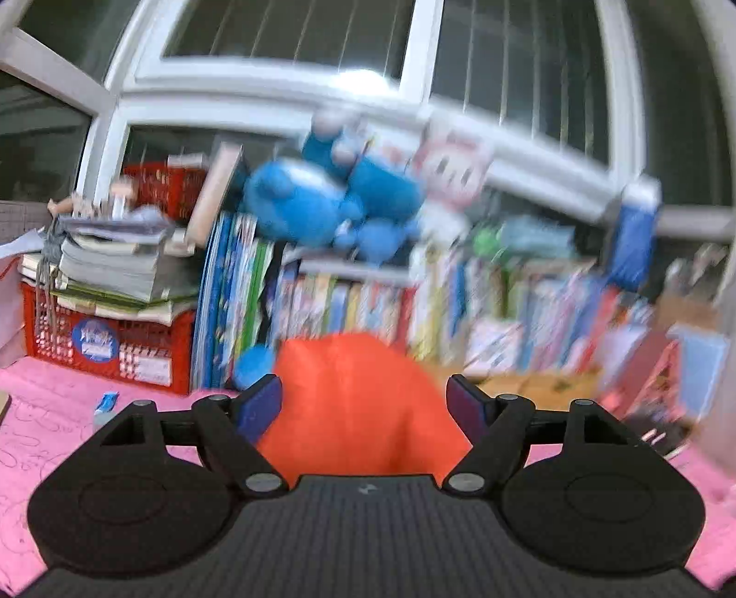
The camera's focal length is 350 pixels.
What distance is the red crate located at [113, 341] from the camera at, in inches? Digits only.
17.4
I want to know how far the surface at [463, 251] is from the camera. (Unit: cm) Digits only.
63.7
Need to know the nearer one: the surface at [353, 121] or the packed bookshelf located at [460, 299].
surface at [353, 121]
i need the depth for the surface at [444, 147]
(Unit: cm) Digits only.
62.3
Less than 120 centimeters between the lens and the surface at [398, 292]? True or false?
True.
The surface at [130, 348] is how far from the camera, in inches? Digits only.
17.7
